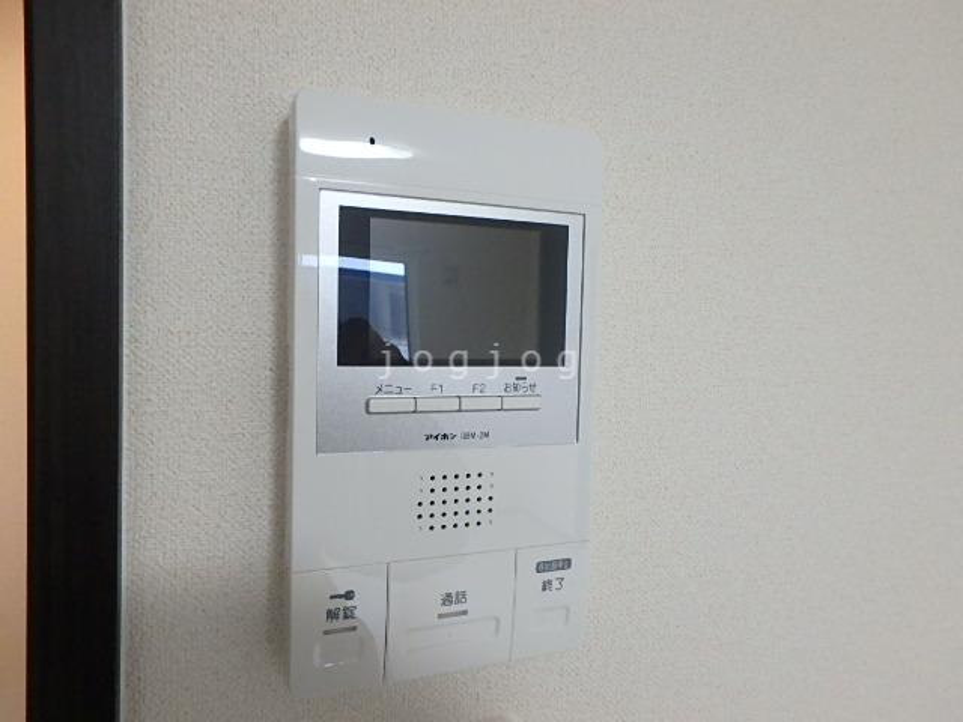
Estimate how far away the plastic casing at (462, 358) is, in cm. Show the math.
Endpoints: (447, 110), (439, 673)
Physical size: about 23.5 cm
Apparent size = sqrt((447 - 439)^2 + (673 - 110)^2) = 563 px
Focal length: about 670 px
Distance from the camera = focal length * physical size / apparent size = 670 * 23.5 / 563 = 28.0 cm
